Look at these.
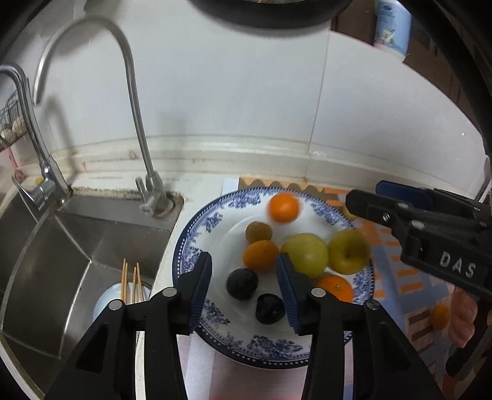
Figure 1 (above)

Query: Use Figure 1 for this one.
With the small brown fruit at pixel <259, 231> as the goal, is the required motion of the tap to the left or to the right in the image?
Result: right
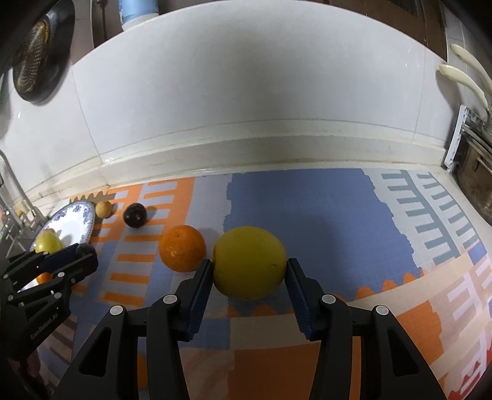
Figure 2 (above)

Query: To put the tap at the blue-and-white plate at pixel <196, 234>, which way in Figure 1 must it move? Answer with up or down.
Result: down
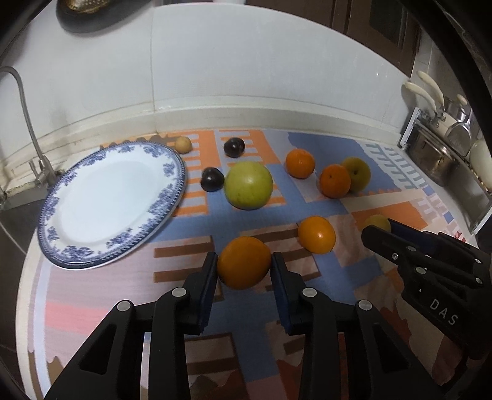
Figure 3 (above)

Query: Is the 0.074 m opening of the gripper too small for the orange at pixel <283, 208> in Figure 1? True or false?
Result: false
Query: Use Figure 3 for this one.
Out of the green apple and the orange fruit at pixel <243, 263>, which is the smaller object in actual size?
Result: the orange fruit
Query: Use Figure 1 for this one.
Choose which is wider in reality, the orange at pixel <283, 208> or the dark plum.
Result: the orange
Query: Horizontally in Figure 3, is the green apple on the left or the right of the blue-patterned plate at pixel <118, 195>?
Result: right
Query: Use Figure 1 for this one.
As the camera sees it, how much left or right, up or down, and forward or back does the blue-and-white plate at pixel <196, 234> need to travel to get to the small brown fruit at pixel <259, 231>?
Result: right 0.066 m, up 0.004 m, back 0.010 m
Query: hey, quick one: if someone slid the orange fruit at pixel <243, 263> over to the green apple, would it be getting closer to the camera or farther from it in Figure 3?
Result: farther
